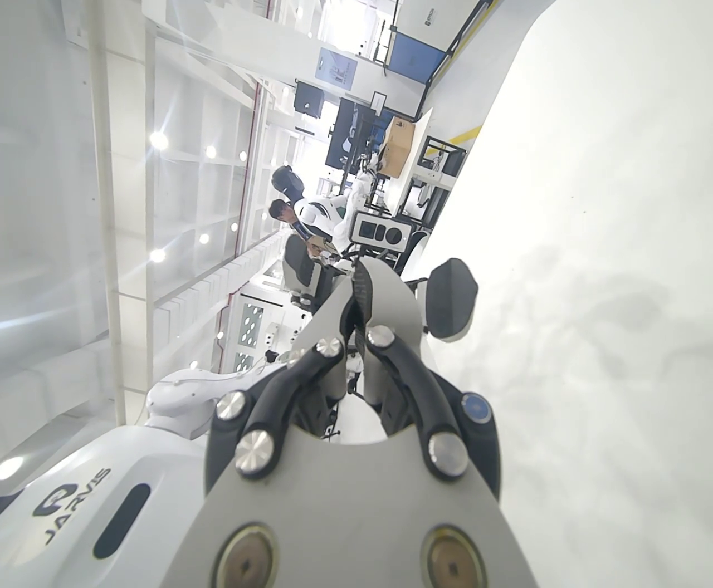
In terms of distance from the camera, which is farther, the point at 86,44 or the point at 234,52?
the point at 234,52

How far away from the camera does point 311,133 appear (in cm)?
508.8

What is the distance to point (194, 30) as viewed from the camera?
9.631 ft

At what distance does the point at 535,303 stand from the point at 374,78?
5592 mm

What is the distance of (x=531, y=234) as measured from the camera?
11.74 inches

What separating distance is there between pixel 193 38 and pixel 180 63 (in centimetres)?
39.1

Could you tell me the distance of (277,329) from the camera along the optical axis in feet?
18.639

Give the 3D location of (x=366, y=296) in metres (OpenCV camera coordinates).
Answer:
(0.003, 0.006, 0.110)

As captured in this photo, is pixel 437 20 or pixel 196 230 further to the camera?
pixel 196 230

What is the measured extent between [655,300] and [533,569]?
0.703 feet

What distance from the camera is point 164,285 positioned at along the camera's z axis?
155.86 inches

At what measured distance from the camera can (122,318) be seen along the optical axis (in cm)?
321.8

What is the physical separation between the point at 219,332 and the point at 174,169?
11.448 ft

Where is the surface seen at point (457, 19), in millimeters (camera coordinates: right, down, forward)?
(1199, -3248, 3072)

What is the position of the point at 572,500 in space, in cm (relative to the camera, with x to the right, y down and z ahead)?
(15.0, 15.3, 17.5)

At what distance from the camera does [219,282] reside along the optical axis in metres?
4.818

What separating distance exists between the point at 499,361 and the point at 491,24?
11.649 ft

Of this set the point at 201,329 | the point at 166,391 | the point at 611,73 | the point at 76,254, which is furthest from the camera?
the point at 201,329

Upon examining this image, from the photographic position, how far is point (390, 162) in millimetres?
1605

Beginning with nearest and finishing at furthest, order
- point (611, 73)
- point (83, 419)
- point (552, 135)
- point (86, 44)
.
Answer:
point (611, 73) < point (552, 135) < point (86, 44) < point (83, 419)

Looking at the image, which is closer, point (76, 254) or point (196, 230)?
point (76, 254)

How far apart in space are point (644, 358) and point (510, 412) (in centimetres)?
12.2

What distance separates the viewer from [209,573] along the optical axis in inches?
1.66
